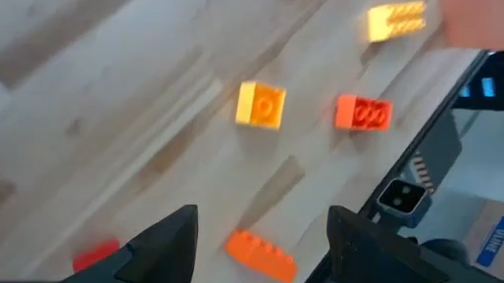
What's the overall length of the orange block @ (251,251)? Tell me briefly. That's around 69 mm.
Would a ruler show the orange block @ (251,251) as wider than 40 mm? Answer yes or no. No.
